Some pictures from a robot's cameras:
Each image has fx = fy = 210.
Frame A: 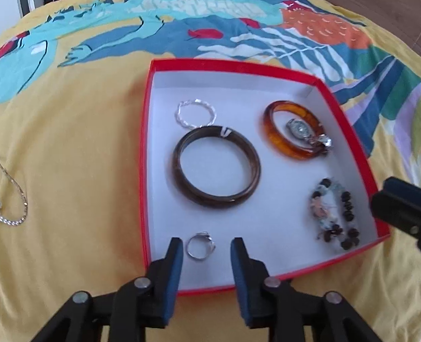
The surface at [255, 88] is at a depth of 0.229 m.
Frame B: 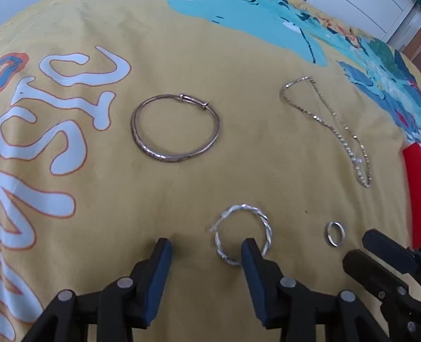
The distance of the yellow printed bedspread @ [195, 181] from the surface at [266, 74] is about 0.157 m.
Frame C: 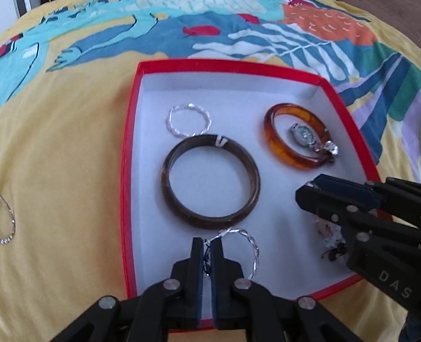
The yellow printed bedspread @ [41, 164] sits 0.142 m from the camera.
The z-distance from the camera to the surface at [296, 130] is 0.191 m.
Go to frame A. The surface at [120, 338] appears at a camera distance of 0.043 m.
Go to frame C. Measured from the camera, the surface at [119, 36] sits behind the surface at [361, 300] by 0.140 m.
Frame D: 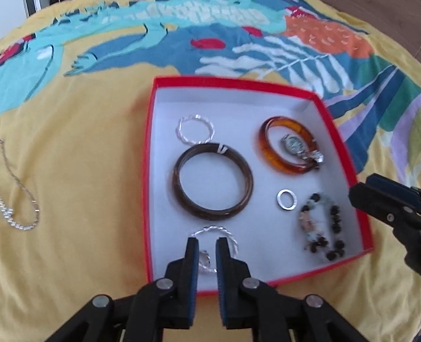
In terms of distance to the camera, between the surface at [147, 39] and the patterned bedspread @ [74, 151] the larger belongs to the surface at [147, 39].
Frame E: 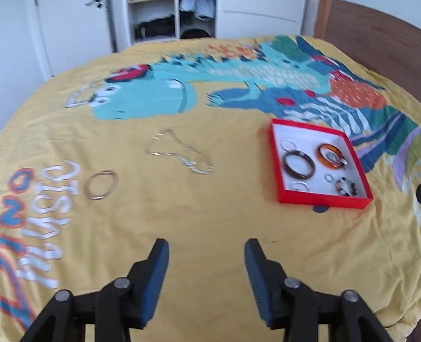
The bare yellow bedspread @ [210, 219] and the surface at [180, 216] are 0.048 m apart.
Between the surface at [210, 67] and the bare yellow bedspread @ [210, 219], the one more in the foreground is the bare yellow bedspread @ [210, 219].
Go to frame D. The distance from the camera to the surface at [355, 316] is 0.137 m.
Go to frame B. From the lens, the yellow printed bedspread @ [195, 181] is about 0.133 m away.
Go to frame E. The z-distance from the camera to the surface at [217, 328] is 0.208 m.
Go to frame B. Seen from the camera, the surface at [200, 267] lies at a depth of 0.107 m.
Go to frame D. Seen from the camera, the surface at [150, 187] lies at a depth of 0.173 m.
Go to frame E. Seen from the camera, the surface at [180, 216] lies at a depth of 0.324 m.
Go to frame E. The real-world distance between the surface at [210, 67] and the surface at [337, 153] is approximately 0.576 m.
